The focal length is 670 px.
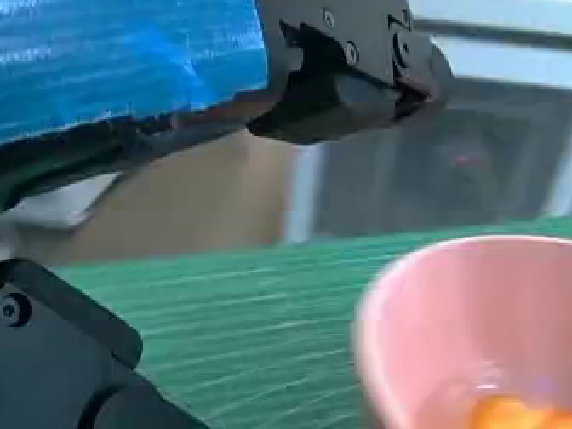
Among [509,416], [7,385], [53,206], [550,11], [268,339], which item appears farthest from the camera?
[53,206]

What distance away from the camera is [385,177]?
1.390 m

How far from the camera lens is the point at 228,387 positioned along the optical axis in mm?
354

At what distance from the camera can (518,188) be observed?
134.2 cm

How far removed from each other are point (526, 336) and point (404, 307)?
0.080m

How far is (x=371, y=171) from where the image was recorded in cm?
138.7

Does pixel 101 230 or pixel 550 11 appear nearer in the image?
pixel 550 11

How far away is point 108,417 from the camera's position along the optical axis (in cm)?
8.3

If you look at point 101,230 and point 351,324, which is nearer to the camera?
point 351,324

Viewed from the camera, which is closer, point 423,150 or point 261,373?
point 261,373

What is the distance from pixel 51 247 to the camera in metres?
1.452

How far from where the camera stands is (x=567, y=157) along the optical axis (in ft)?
4.230

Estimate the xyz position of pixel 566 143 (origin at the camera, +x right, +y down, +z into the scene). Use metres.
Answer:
(0.507, -0.126, 1.275)

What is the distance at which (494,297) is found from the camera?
0.331 meters

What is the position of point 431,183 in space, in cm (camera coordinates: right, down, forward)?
(28.7, -6.1, 137.3)

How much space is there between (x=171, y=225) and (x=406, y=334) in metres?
1.336

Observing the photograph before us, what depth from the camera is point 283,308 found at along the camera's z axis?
0.420 metres

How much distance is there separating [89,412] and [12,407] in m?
0.011

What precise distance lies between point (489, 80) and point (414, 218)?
35.4 cm

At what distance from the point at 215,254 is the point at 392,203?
3.255 feet

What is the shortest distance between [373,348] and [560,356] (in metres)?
0.138

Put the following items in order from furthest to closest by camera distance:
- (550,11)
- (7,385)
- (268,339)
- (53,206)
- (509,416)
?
(53,206)
(550,11)
(268,339)
(509,416)
(7,385)

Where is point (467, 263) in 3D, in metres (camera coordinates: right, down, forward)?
(0.086, 0.024, 0.327)
